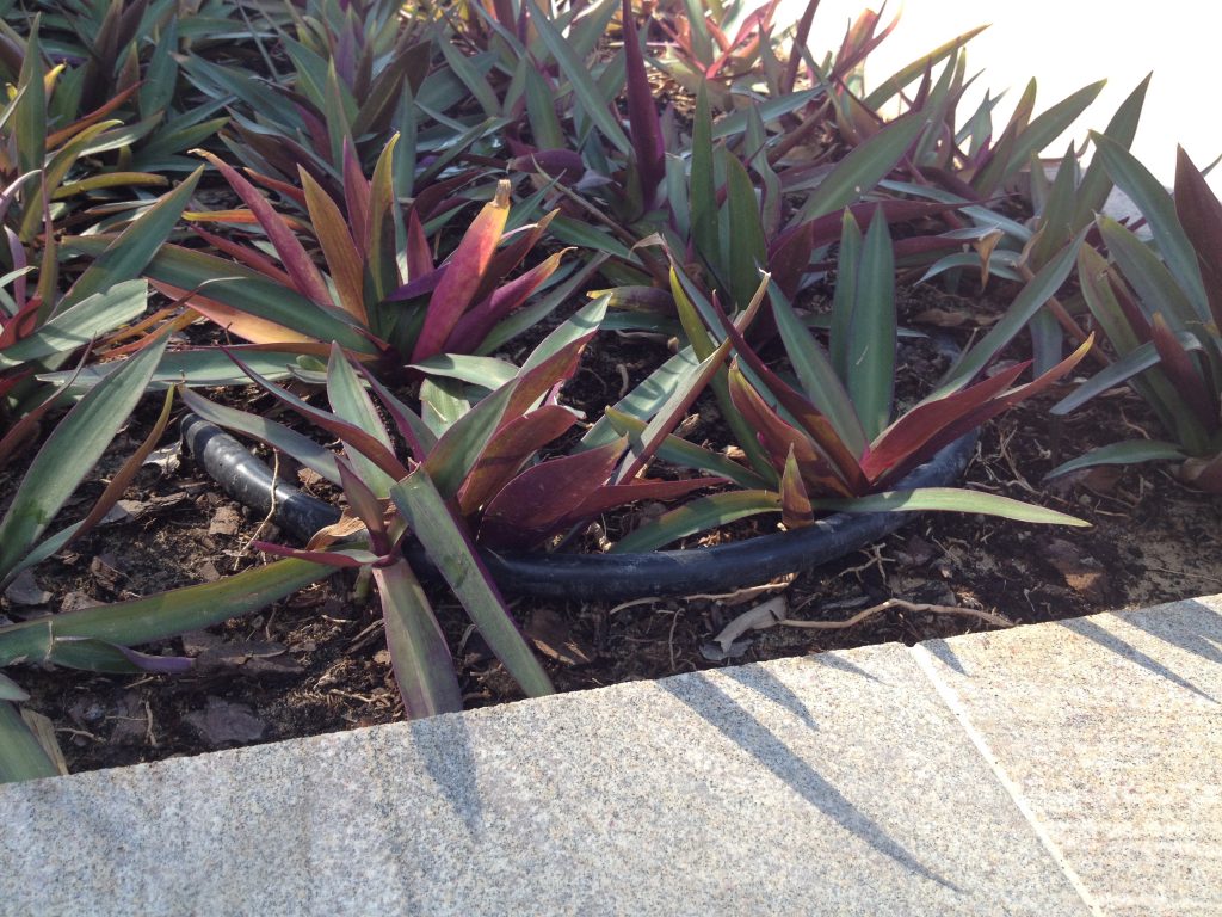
Which one is more distant from the lens: pixel column 376, row 106 or the black plastic pipe?

Pixel column 376, row 106 is further.

Compute the depth of pixel column 39, row 635 in camera coordinates. In mm, please. Roughly is fine.

Looks like 943 mm.

Find the distance between the clump of spiky leaves near column 450, row 493 and the camera. In mm, please. Roughly is fine.

Close to 990 mm.

How far into the scene is the green leaf near column 241, row 293, counting from the camera, in mm? Roughly is fine.

Maybe 1164 mm.

